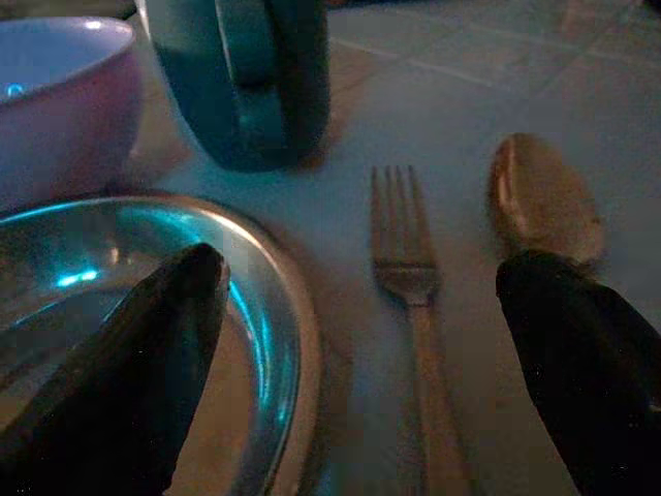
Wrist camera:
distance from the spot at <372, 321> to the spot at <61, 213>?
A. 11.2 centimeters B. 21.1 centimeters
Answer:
A
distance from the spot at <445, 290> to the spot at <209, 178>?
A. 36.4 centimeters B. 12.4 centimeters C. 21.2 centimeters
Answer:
B
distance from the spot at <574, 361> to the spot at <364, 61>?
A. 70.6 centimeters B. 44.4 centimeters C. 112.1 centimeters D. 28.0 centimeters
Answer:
D
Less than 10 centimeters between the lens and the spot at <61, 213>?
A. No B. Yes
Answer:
A
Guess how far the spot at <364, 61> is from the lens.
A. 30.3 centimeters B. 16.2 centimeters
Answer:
A
